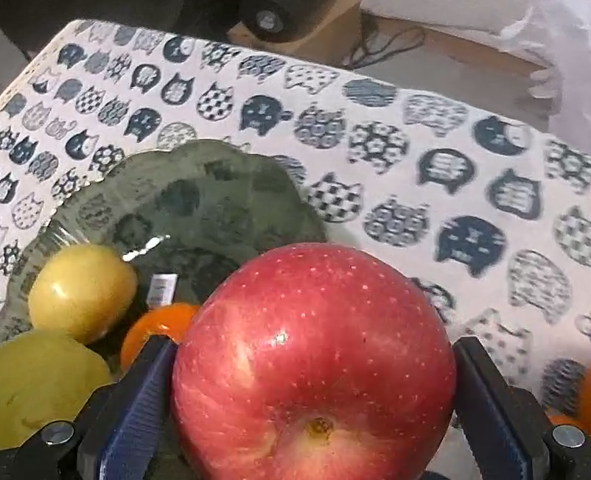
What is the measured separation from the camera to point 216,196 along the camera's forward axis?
33.8cm

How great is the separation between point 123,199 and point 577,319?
1.097 ft

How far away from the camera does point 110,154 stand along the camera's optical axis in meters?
0.400

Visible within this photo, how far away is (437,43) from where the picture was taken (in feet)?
2.777

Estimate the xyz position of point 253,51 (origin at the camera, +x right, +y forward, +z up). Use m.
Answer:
(-0.038, 0.378, 0.167)

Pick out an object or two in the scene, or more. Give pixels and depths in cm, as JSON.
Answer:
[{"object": "plate", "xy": [200, 194], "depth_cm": 34.5}, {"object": "mango", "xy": [30, 389], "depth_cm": 13.3}, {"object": "cat-print tablecloth", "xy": [480, 209], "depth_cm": 25.5}, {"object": "big red apple", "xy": [314, 386], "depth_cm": 8.8}]

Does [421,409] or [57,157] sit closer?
[421,409]

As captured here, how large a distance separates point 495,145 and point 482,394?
8.89 inches

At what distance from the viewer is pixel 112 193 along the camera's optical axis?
1.106ft

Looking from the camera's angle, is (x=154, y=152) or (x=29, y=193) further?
(x=29, y=193)

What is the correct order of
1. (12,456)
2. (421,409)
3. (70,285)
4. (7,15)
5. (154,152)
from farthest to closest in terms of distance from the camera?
(7,15) > (154,152) > (70,285) > (421,409) > (12,456)

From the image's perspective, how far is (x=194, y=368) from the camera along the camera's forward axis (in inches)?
3.77

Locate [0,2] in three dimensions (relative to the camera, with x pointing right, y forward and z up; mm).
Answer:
(-555, 628, 435)

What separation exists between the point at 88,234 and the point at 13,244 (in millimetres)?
111

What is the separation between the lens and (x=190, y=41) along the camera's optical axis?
1.321ft

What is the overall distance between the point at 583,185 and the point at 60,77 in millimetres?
547

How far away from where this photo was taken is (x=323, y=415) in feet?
0.299

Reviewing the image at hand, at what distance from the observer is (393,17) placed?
2.854 ft
